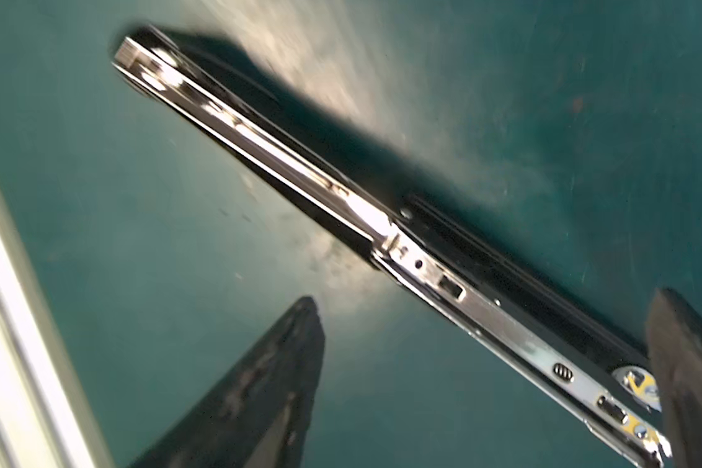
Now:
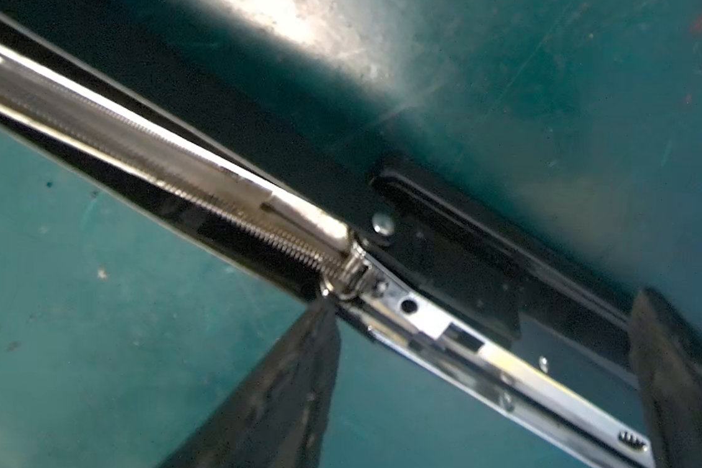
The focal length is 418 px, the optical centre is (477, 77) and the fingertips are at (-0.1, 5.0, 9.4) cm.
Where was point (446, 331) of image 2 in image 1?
[441, 281]
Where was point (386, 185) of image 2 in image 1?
[410, 202]
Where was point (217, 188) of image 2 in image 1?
[325, 190]
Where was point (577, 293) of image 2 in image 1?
[521, 275]
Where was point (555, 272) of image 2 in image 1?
[509, 261]
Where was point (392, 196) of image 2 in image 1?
[413, 207]
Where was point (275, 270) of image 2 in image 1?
[349, 236]
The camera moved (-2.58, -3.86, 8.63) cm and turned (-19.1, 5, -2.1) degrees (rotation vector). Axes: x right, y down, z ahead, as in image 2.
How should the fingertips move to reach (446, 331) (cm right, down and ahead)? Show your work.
In image 1: (441, 281)
Lens distortion: small
With the camera's turn undone = (441, 281) rotated by (19.1, -5, 2.1) degrees = (404, 127)
Parallax in y = 127 - 331 = -204 px
Pixels from centre = 127 - 77 = 50 px
Depth = (focal length * move down - pixels from centre * move ahead) / parallax = (418 * (-3.86) - 50 * 8.63) / (-204) = (-1613.48 - 431.5) / (-204) = -2044.98 / (-204) = 10.0 cm
Right of the camera ~ -0.7 cm
Down from the camera ~ 5.7 cm
Offset = (right, down, depth) - fingertips = (-0.7, 5.7, 10.0) - (-0.1, 5.0, 9.4) = (-0.6, 0.7, 0.6) cm
Between the fingers? yes
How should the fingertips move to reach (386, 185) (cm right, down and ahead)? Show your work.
In image 1: (410, 202)
Lens distortion: small
With the camera's turn undone = (410, 202) rotated by (19.1, -5, 2.1) degrees = (373, 57)
Parallax in y = 57 - 185 = -128 px
Pixels from centre = 57 - 77 = -20 px
Depth = (focal length * move down - pixels from centre * move ahead) / parallax = (418 * (-3.86) - (-20) * 8.63) / (-128) = (-1613.48 - (-172.6)) / (-128) = -1440.88 / (-128) = 11.3 cm
Right of the camera ~ -2.5 cm
Down from the camera ~ 2.7 cm
Offset = (right, down, depth) - fingertips = (-2.5, 2.7, 11.3) - (-0.1, 5.0, 9.4) = (-2.4, -2.3, 1.9) cm
Between the fingers? no
